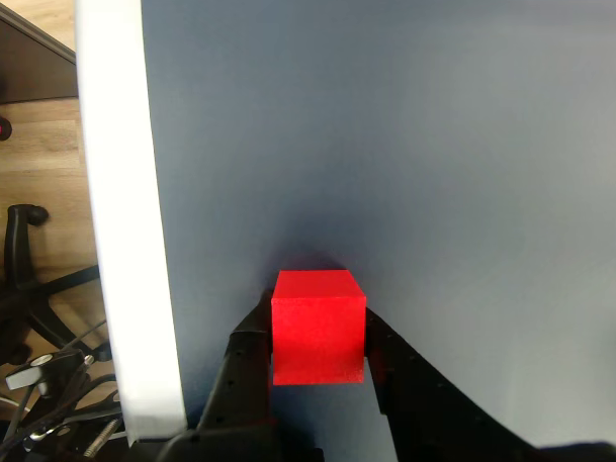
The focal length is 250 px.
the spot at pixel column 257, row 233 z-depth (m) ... 0.15
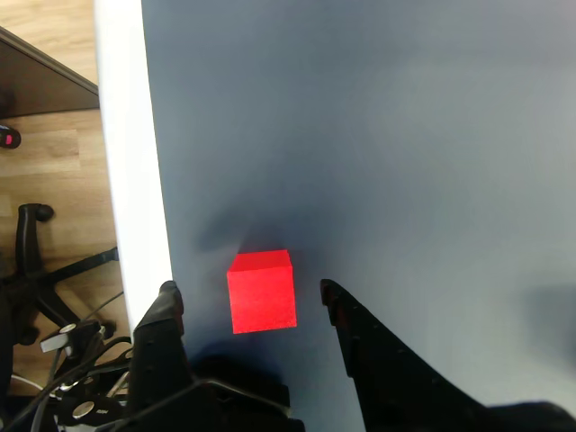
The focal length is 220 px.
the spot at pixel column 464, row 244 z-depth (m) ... 0.17
